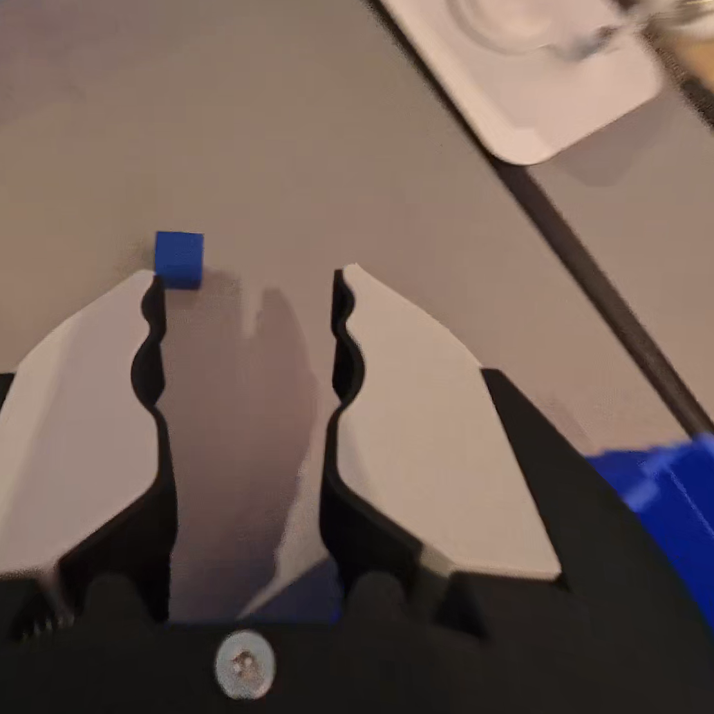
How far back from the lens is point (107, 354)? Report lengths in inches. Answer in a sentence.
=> The z-distance from the camera to point (107, 354) is 3.6 in.
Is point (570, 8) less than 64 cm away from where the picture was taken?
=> yes
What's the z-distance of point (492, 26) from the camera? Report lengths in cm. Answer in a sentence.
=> In this image, the depth of point (492, 26) is roughly 36.9 cm.
